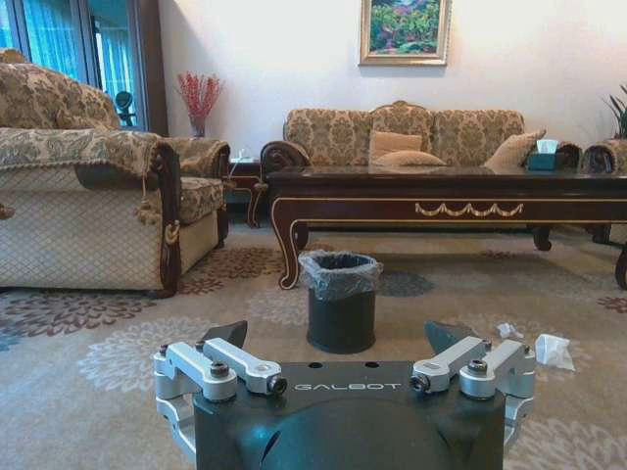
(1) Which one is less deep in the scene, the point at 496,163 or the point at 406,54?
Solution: the point at 496,163
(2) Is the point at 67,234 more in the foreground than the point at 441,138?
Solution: yes
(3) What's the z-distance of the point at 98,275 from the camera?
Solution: 1.56 meters
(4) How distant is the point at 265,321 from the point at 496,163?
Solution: 2.45 meters
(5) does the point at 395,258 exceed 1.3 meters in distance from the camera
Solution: yes
